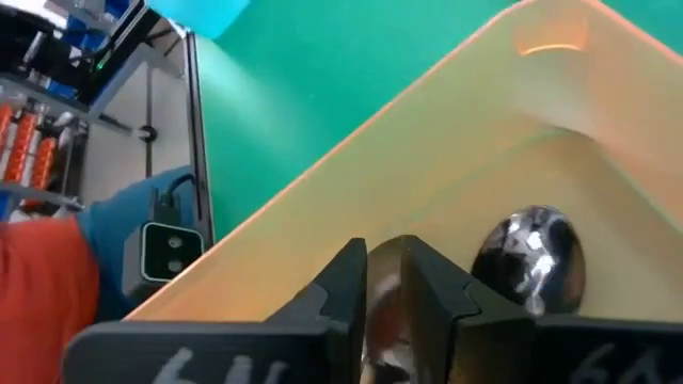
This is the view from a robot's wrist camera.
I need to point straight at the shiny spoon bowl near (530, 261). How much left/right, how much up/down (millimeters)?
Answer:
right 53 / down 8
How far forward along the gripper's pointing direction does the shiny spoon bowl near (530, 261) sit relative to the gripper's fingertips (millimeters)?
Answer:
7
